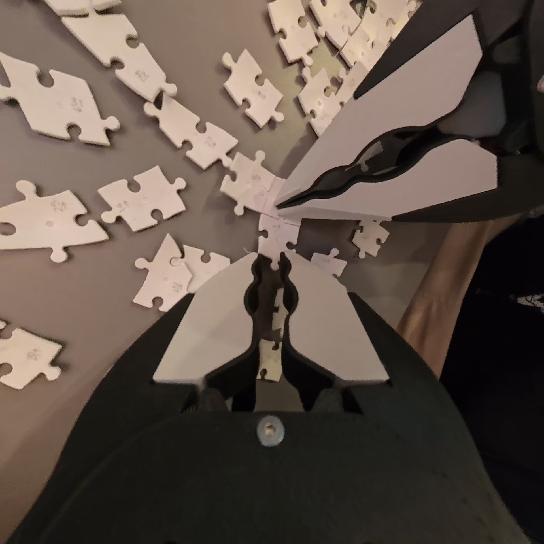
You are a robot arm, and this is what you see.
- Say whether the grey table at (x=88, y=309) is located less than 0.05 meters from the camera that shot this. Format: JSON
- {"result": false}
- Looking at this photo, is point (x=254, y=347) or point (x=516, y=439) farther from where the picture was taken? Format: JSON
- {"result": "point (x=516, y=439)"}
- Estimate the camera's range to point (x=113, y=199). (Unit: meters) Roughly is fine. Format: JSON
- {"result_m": 0.11}
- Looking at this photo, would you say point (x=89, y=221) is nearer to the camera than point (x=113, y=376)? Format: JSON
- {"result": false}
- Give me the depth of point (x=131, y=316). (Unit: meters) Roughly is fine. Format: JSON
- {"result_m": 0.12}
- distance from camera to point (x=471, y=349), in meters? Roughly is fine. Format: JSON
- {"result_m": 0.22}
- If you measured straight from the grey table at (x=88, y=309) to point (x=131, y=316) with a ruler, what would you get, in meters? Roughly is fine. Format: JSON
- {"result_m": 0.02}
